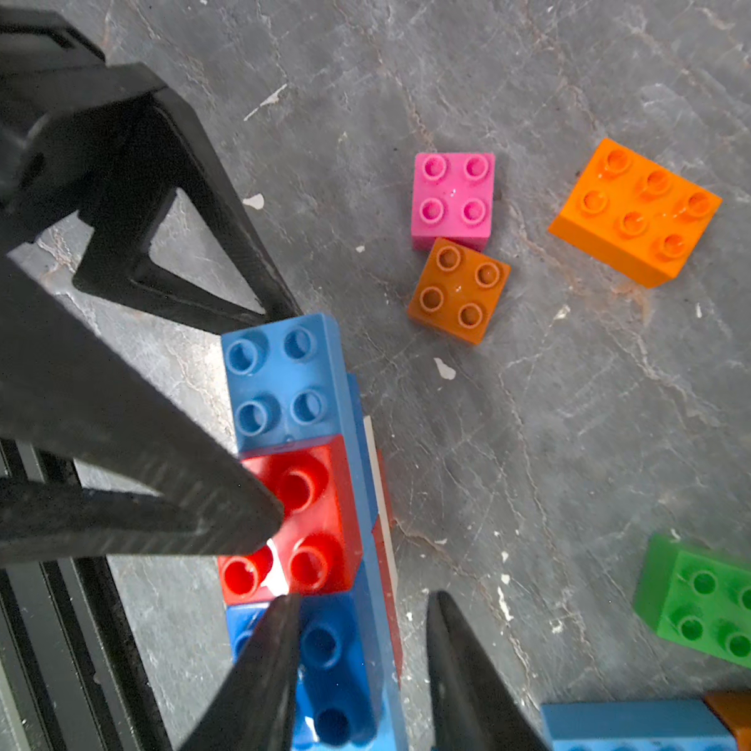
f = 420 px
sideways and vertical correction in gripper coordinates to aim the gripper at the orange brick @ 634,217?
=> right 10 cm, up 7 cm
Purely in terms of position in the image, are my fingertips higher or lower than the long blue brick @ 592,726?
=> higher
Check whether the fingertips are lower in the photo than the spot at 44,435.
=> yes
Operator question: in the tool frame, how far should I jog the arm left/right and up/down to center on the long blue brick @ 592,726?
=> right 9 cm, down 10 cm
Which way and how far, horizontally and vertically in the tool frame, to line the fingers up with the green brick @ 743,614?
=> right 14 cm, down 5 cm
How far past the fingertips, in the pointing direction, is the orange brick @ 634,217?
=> 10 cm
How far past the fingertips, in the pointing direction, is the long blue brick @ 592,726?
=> 3 cm
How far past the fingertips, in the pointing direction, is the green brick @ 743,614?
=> 4 cm
